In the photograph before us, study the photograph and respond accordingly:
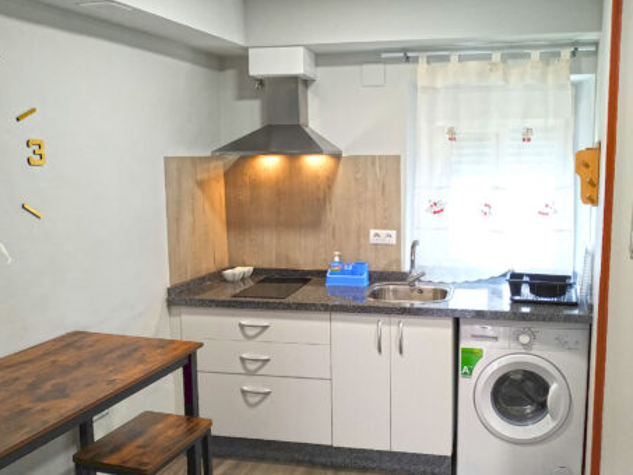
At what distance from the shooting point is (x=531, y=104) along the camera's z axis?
312 centimetres

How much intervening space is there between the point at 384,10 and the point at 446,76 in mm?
475

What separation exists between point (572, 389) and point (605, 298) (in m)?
0.63

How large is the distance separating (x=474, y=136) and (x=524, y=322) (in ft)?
3.52

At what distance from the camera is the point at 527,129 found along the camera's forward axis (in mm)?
3146

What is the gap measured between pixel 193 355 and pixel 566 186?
81.5 inches

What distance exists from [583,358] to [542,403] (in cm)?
33

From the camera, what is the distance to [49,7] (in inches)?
96.0

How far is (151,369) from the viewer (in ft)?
6.96

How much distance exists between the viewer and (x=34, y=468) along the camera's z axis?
2.39 metres

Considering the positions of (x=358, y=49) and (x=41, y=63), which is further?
(x=358, y=49)

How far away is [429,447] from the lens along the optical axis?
296 centimetres

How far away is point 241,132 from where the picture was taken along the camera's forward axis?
12.1 ft

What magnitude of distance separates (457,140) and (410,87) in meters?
0.42

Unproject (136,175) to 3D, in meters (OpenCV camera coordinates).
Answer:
(-0.85, -0.30, 2.94)

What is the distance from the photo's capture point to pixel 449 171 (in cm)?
329

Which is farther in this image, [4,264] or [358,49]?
[358,49]

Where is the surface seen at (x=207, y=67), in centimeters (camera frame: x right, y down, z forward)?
(-63, -99, 357)

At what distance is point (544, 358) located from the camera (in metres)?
2.75

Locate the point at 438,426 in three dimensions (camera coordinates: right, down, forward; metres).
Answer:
(0.60, 0.93, 2.93)

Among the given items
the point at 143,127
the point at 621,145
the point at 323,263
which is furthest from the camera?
the point at 323,263

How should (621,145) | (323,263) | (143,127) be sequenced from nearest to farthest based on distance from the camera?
(621,145) → (143,127) → (323,263)

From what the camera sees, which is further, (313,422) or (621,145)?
(313,422)
